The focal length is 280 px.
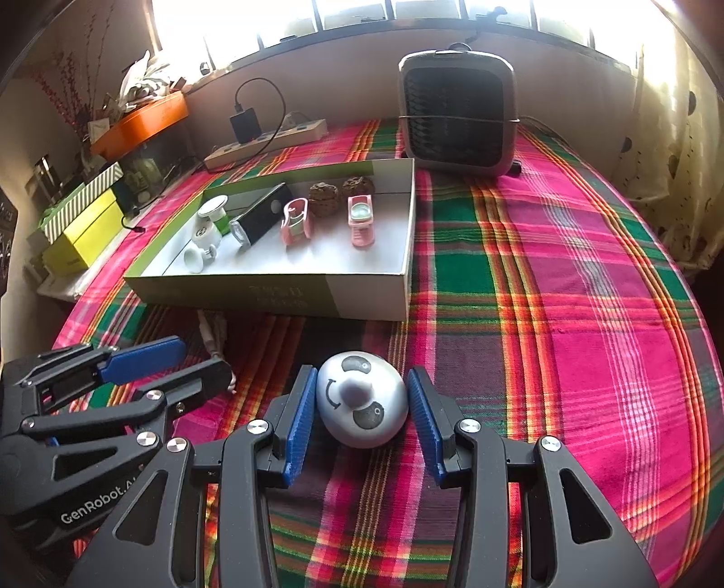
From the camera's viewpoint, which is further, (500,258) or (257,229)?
(257,229)

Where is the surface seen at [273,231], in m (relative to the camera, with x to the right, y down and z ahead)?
(-0.076, -0.063, 0.233)

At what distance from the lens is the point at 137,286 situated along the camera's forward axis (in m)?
0.185

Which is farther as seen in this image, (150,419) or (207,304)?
(207,304)

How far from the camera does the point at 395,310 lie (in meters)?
0.143

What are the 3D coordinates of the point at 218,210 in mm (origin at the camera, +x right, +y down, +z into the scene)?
(-134, -88, 230)

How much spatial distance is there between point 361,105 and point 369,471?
1.922ft

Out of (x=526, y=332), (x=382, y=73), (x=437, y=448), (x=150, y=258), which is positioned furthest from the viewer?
(x=382, y=73)

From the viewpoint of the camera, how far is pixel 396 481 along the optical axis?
0.325 ft

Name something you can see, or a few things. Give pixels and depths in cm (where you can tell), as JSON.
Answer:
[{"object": "shallow green-and-white box", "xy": [271, 294], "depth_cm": 15.2}, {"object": "grey fan heater", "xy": [457, 113], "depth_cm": 20.0}, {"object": "orange tray", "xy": [140, 120]}, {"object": "white panda-faced ball", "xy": [359, 400], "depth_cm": 10.3}]

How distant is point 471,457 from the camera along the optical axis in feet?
0.221

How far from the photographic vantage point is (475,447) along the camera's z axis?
6.8cm

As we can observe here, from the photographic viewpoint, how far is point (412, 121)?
22.7 centimetres

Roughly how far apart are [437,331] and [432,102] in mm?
212

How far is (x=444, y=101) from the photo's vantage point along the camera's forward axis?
0.647ft

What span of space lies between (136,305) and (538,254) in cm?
35.6

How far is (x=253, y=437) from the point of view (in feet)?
0.237
